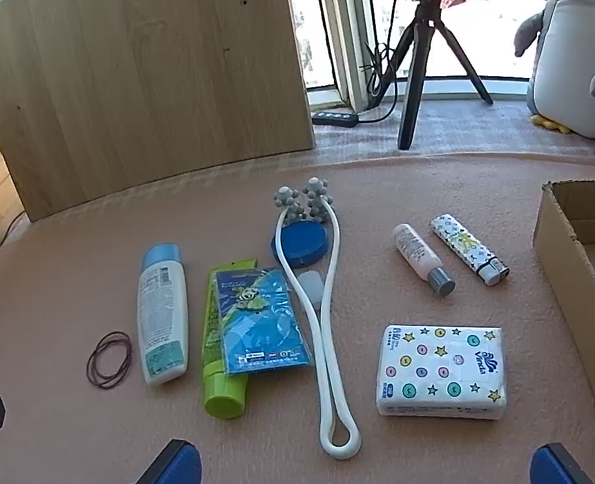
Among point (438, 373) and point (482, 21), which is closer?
point (438, 373)

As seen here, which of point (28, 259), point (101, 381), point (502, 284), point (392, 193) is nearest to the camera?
point (502, 284)

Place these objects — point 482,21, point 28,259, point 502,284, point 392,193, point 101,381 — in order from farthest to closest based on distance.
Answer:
point 28,259 → point 482,21 → point 392,193 → point 101,381 → point 502,284

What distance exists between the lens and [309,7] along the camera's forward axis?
0.514 meters

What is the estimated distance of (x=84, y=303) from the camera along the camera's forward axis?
0.397 meters

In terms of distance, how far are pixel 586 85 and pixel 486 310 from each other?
343mm

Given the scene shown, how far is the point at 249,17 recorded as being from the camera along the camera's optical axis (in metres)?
0.427

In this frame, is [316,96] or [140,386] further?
[316,96]

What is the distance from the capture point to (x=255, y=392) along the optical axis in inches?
10.17

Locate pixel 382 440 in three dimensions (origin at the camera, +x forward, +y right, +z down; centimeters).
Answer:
(20.9, 4.8, 11.6)

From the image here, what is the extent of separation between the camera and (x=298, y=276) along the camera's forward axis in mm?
312

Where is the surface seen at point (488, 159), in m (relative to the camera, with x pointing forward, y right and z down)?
(0.404, 0.206, -0.100)

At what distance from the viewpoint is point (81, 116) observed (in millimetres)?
525

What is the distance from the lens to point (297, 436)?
0.226m

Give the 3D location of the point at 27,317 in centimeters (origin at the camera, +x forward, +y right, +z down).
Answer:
(42.0, -35.0, 7.1)

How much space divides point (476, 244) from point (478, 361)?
0.397 feet

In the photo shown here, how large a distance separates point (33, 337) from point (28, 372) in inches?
2.00

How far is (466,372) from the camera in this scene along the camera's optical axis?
200 millimetres

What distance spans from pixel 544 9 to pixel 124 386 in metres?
0.631

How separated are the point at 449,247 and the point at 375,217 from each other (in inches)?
3.19

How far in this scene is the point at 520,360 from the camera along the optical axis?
222mm

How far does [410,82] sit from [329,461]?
40.8 centimetres
